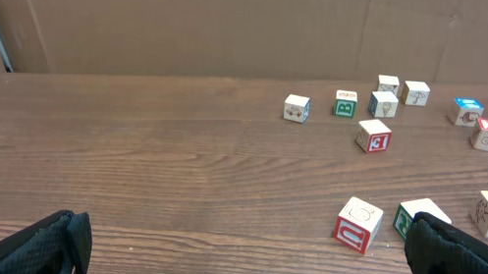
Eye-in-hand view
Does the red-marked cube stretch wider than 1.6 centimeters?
yes
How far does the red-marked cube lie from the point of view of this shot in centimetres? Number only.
27.1
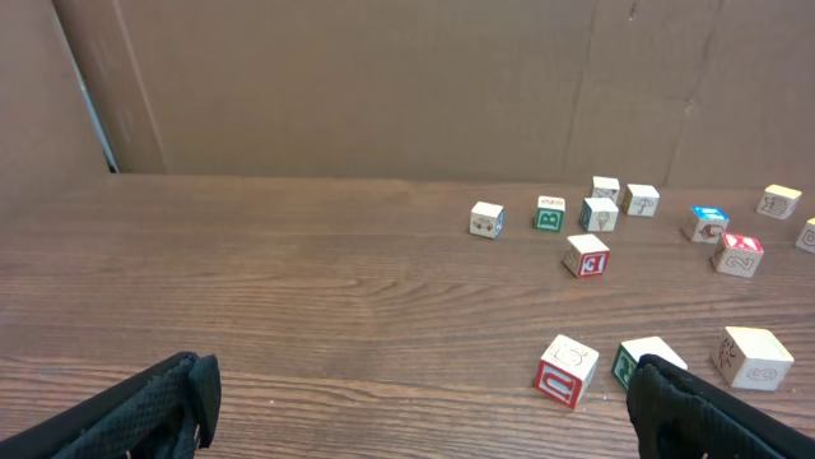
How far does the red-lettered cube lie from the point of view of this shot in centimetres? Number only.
27.0
